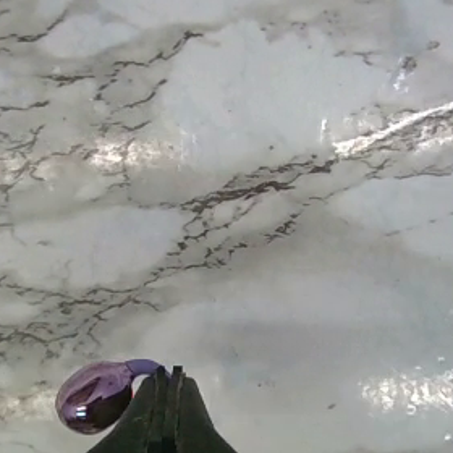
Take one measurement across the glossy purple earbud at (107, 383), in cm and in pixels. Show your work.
Real size ≈ 2.1 cm
Edge pixels: (66, 425), (133, 359)
Size in pixels = √((133 − 66)² + (425 − 359)²) = 94 px
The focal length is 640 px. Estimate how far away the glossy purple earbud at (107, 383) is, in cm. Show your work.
Depth = focal length × real size / size in pixels = 640 × 2.1 / 94 = 14.3 cm
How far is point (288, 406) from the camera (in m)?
0.209
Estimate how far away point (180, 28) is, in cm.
19.0
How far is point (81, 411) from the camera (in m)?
0.140
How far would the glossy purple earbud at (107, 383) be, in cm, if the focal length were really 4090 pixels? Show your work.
Depth = focal length × real size / size in pixels = 4090 × 2.1 / 94 = 91.4 cm
